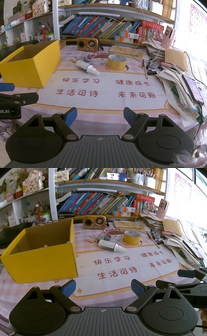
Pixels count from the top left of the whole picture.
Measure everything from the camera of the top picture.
<question>open gripper how much for the tape roll at 117,62? I need it in millimetres.</question>
<answer>Looks like 81 mm.</answer>
<question>What depth does the camera see the bottle at 86,67 at? I need it in millimetres.</question>
<answer>Close to 360 mm.</answer>
<question>If I drew a straight line from the bottle at 86,67 to the tape roll at 117,62, how long would it be? I need it in millimetres.</question>
<answer>It comes to 125 mm.</answer>
